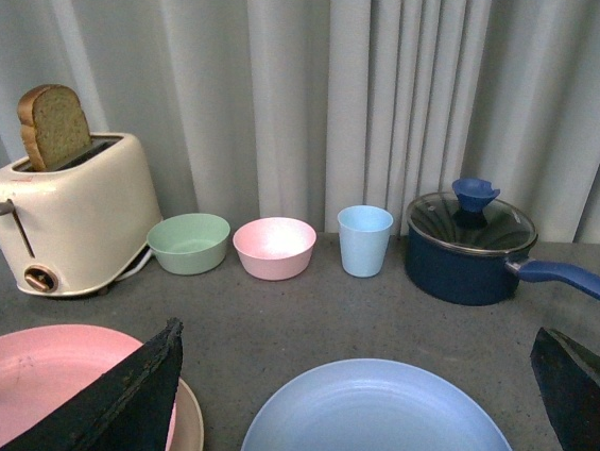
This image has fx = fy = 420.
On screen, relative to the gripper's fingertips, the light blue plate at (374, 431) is lower.
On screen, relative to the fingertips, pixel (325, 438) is lower.
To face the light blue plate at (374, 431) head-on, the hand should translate 40mm right and 265mm down.
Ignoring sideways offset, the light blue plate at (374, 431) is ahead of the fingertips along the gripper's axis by 168mm.
